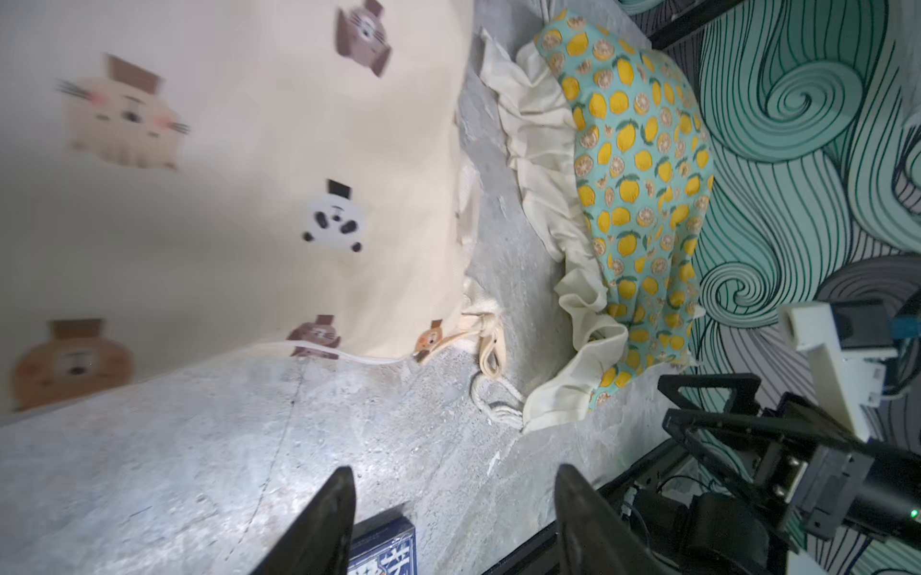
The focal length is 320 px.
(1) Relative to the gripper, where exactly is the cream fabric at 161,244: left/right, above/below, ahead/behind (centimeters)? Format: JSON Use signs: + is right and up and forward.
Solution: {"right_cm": -11.9, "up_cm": 4.5, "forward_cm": 6.2}
